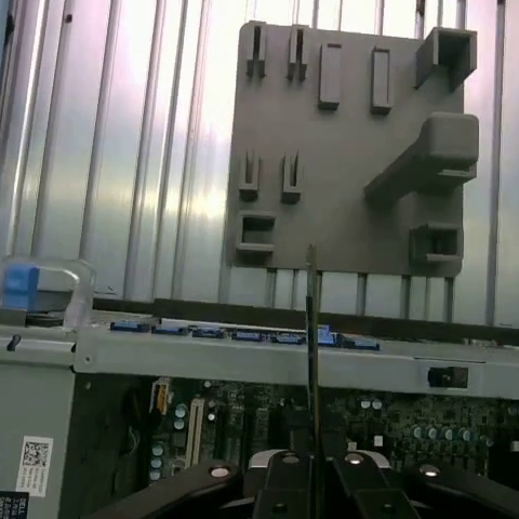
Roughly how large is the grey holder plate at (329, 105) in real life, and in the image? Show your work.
Physical size ≈ 21.5 cm
Opposite edges: (347, 270), (360, 34)
Apparent size = √((360 − 347)² + (270 − 34)²) = 236 px
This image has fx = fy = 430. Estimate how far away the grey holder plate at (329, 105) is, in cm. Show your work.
Depth = focal length × physical size ÷ apparent size = 430 × 21.5 ÷ 236 = 39.2 cm
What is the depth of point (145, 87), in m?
0.375
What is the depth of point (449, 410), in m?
0.353
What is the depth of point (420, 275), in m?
0.377
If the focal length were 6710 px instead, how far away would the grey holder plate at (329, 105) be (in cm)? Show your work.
Depth = focal length × physical size ÷ apparent size = 6710 × 21.5 ÷ 236 = 611.3 cm
